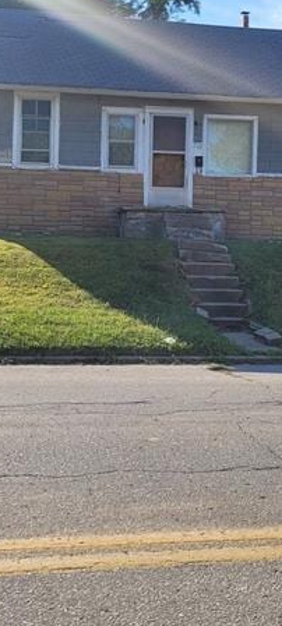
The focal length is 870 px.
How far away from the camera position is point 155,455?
231 inches

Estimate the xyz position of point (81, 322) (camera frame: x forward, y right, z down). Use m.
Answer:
(11.61, -0.78, 0.12)

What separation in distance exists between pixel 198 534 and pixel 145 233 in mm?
12320

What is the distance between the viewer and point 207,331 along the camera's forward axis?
11877mm

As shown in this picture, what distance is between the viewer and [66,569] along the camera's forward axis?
3.94m

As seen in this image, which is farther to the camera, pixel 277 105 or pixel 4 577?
pixel 277 105

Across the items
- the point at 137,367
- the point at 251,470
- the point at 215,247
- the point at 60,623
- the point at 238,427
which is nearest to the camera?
the point at 60,623

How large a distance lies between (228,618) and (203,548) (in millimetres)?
719

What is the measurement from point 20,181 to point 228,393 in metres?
9.48

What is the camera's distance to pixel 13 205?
16777 millimetres

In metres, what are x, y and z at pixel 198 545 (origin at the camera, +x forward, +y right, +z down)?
(4.24, 0.28, 1.10)

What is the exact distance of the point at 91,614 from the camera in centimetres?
352

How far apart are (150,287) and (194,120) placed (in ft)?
17.0

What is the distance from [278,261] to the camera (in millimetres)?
15333

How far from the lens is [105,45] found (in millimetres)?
18709

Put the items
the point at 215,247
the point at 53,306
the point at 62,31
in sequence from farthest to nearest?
the point at 62,31 → the point at 215,247 → the point at 53,306

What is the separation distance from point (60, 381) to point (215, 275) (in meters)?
6.15

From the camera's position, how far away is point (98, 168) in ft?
55.9

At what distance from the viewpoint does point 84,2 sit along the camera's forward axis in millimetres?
38391

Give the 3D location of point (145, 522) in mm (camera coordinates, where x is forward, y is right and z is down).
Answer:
(4558, 28, 1061)

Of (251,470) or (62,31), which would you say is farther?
(62,31)

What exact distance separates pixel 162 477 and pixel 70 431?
137 centimetres

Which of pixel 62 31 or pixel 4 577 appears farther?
pixel 62 31
